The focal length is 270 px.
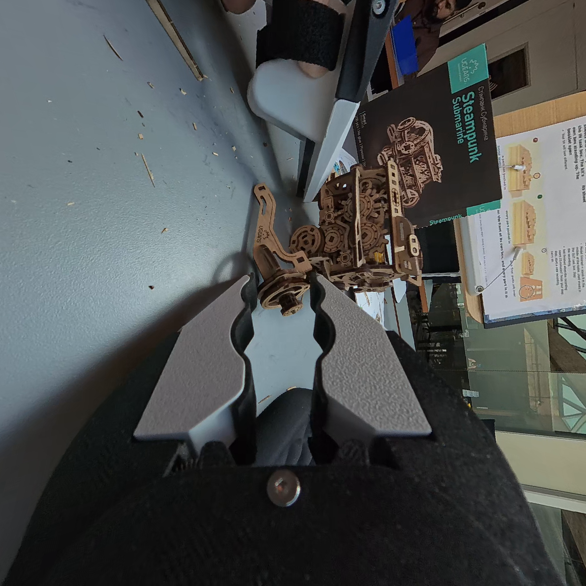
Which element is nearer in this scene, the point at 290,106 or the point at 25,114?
the point at 25,114

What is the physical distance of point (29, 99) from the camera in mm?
83

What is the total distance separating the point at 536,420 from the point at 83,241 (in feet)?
18.009

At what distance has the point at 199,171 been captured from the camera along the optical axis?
141 millimetres

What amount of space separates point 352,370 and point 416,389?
0.057ft

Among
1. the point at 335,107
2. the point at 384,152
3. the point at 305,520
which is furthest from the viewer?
the point at 384,152

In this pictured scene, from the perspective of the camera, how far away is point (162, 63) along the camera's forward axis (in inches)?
5.09

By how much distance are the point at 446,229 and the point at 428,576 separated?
5.366 feet

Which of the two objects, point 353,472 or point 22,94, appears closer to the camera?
point 353,472

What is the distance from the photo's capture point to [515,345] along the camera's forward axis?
3.862 metres

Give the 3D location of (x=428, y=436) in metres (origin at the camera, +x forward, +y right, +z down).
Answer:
(0.062, 0.031, 0.033)

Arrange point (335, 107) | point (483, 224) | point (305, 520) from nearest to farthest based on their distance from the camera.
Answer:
point (305, 520) < point (335, 107) < point (483, 224)

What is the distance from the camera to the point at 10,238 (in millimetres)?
75

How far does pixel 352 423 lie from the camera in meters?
0.066

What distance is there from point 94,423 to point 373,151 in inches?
18.51

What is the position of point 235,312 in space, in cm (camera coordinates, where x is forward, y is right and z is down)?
(10.3, -2.2, 0.8)

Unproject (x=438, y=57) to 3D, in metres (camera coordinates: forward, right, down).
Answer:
(3.701, 1.918, -3.103)

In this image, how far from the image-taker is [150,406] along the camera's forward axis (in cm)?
6.8

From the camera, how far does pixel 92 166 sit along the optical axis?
0.096 meters

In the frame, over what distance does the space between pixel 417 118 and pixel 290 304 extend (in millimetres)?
386

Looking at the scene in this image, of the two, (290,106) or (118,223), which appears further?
(290,106)

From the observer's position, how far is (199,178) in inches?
5.48

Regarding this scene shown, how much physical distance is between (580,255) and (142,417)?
24.99 inches
